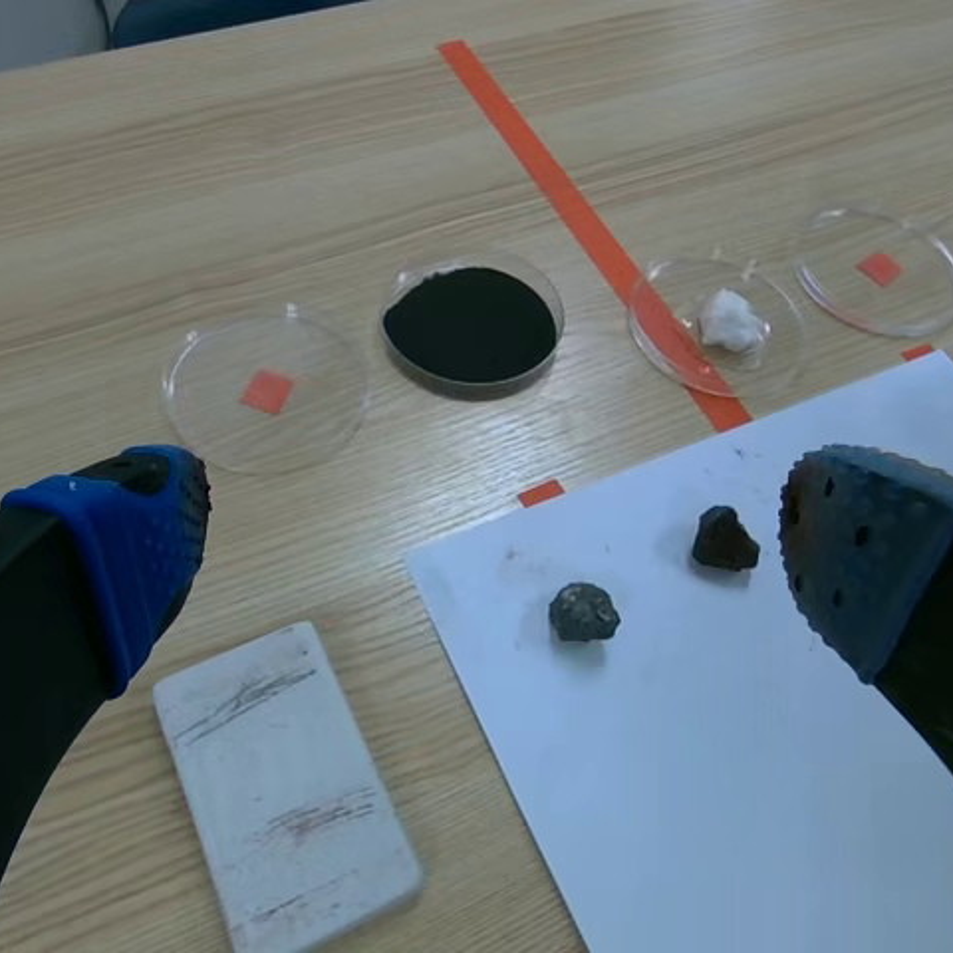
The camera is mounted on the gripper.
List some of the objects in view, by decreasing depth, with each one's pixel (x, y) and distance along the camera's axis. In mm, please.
- clear petri dish: [666, 310]; 396 mm
- black powder: [473, 326]; 380 mm
- white cotton ball: [727, 320]; 376 mm
- clear petri dish: [282, 392]; 359 mm
- dark rock: [721, 543]; 313 mm
- dark rock: [578, 612]; 293 mm
- blue object: [137, 521]; 96 mm

